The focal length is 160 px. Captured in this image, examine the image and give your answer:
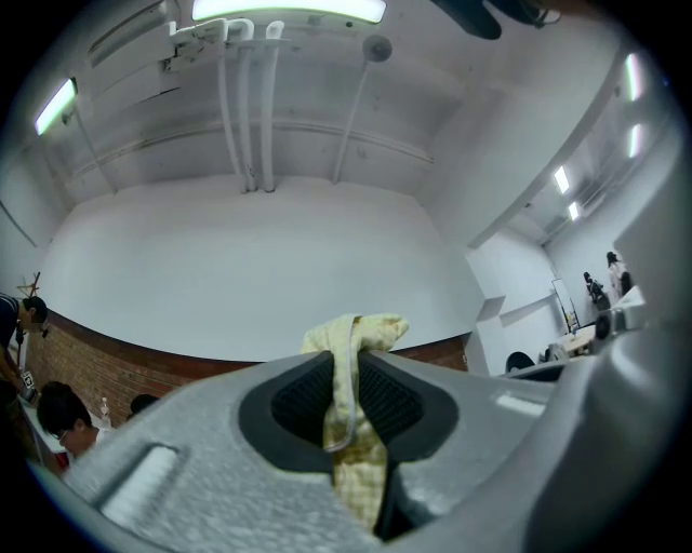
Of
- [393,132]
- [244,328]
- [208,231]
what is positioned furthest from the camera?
[393,132]

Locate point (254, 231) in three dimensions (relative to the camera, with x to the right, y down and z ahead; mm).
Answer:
(-676, -320, 1086)

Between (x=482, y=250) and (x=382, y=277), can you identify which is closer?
(x=382, y=277)

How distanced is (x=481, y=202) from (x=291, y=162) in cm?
183.3

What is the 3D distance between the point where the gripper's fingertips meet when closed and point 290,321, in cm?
85.2

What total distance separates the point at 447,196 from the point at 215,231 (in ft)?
7.111

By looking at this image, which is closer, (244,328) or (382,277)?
(244,328)

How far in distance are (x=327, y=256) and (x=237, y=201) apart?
3.116 feet

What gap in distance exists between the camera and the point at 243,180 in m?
1.168

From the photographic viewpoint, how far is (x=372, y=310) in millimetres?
1026

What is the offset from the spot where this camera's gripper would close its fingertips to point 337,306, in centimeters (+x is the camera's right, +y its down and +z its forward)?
(-6.2, 13.7, 87.3)

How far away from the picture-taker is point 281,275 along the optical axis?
3.228 feet

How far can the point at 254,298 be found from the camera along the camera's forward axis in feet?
2.871

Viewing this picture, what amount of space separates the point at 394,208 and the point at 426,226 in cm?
41.4

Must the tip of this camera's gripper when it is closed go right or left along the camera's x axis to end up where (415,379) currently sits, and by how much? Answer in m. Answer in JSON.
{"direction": "right", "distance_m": 0.024}

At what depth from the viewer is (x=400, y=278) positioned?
121.4 centimetres

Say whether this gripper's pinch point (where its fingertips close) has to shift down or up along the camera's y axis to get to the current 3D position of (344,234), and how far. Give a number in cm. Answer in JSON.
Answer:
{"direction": "up", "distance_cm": 37.6}

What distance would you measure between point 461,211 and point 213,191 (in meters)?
2.374

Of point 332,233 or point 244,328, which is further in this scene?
point 332,233

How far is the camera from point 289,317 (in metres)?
0.880

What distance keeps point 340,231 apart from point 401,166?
1139 mm

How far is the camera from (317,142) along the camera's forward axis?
1276 millimetres

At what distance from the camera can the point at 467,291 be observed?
120.6 centimetres

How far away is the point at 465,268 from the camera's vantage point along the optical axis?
1232 millimetres

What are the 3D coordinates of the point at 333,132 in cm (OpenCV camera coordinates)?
(-12.2, -131.8, 121.7)

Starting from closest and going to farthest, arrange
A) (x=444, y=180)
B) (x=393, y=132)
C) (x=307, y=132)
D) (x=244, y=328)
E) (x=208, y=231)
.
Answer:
1. (x=244, y=328)
2. (x=208, y=231)
3. (x=307, y=132)
4. (x=393, y=132)
5. (x=444, y=180)

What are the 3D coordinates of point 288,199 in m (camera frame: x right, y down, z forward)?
(-0.521, -0.676, 1.330)
